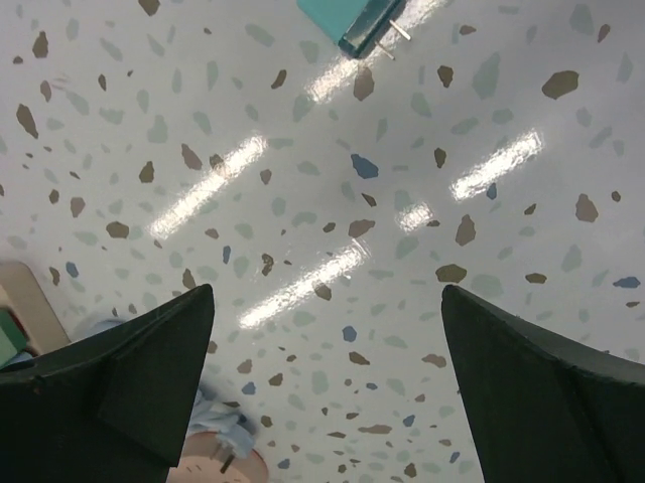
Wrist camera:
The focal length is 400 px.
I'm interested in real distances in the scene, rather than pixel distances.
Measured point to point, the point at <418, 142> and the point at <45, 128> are 0.277 meters apart.
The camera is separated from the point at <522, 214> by 0.260 meters.
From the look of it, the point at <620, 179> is 0.240 meters from the camera.
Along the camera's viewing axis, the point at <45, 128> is 0.297 meters out.
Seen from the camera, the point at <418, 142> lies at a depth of 0.253 meters.
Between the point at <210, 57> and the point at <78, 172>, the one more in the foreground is the point at <210, 57>.
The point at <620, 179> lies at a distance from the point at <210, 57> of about 0.268 meters.
